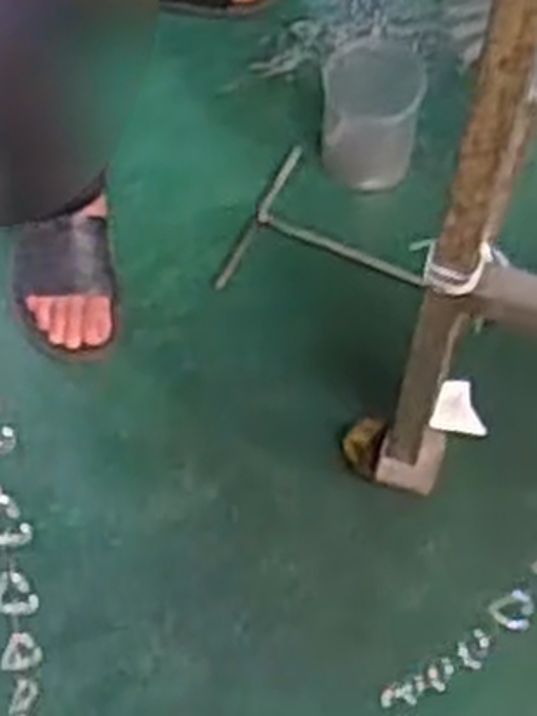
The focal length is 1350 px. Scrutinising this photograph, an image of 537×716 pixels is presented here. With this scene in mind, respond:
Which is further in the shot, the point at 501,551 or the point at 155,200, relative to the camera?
the point at 155,200

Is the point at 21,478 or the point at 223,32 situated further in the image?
the point at 223,32

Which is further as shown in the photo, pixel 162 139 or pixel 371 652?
pixel 162 139

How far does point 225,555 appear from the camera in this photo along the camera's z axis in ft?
4.32

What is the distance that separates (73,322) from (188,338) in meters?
0.12

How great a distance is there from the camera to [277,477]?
4.383ft

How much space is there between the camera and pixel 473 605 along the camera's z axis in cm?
128.0

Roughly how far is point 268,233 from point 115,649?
0.47m

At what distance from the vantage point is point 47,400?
1.41 meters

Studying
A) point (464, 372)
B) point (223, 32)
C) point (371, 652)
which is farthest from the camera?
point (223, 32)

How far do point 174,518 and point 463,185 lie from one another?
23.22 inches

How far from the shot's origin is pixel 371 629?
1.26m

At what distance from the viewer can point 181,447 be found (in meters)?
1.37

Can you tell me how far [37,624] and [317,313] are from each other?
0.45 metres

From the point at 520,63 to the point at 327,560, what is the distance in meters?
0.64

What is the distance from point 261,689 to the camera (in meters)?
1.24

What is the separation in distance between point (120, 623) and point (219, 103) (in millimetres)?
580

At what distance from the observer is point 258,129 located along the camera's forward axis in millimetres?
1514

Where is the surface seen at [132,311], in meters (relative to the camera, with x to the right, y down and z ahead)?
(-0.142, -0.047, 1.426)

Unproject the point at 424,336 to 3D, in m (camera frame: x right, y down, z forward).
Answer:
(0.124, -0.016, 1.088)

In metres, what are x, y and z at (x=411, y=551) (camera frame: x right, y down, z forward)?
(0.137, 0.187, 1.291)

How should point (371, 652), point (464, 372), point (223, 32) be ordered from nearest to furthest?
point (371, 652), point (464, 372), point (223, 32)

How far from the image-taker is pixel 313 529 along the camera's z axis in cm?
130.5
